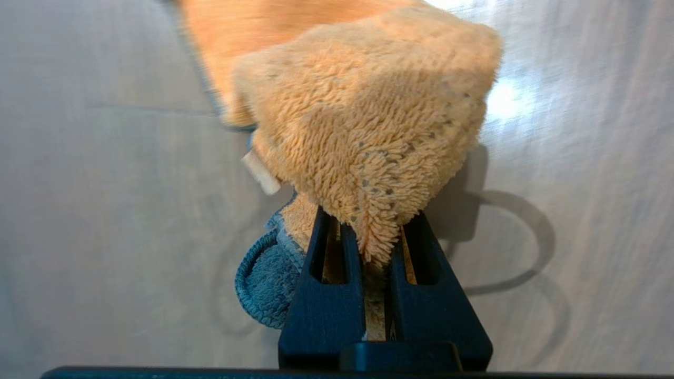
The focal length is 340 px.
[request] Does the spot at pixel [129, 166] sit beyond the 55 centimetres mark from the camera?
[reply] No
